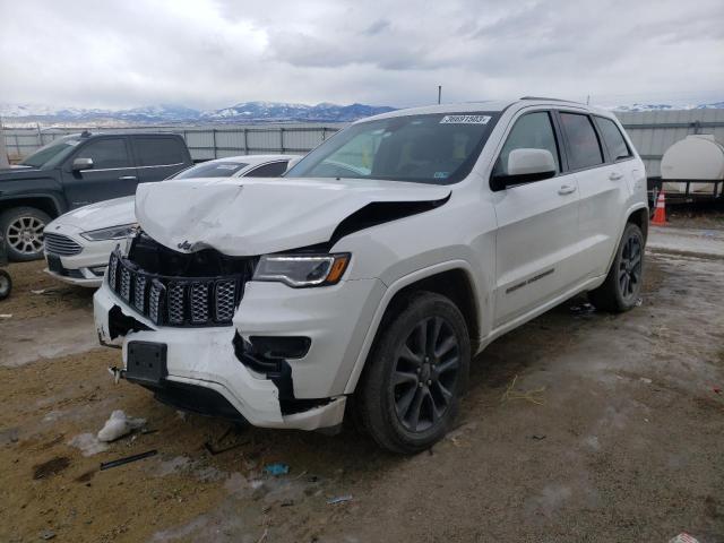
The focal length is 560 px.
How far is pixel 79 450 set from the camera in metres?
3.10

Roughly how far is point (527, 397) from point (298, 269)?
2.02 meters

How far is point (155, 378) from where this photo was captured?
8.57 ft

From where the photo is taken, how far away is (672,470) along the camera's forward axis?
281cm

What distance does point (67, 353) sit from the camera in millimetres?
4648

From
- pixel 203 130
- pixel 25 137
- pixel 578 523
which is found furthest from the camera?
pixel 25 137

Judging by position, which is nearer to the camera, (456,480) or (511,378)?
(456,480)

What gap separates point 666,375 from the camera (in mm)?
3947

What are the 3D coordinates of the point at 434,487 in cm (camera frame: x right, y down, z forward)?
(35, 104, 269)

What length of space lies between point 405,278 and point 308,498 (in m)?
1.14

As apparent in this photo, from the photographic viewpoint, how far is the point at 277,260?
2404mm

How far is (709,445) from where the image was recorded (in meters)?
3.03

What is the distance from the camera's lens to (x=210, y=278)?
2.59 meters

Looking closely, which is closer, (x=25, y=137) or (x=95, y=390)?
(x=95, y=390)

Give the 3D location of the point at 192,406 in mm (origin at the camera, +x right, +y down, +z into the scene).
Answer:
(-809, 647, 2658)

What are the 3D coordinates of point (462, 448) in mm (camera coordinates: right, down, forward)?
(544, 962, 3020)

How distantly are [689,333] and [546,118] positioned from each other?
7.72 ft

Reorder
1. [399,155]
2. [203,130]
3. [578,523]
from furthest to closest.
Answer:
[203,130]
[399,155]
[578,523]

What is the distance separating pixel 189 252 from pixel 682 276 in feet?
21.6

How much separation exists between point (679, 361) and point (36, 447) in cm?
437

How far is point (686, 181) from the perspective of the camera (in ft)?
41.9

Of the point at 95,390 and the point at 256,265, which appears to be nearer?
the point at 256,265

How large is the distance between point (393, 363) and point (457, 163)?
1365 millimetres
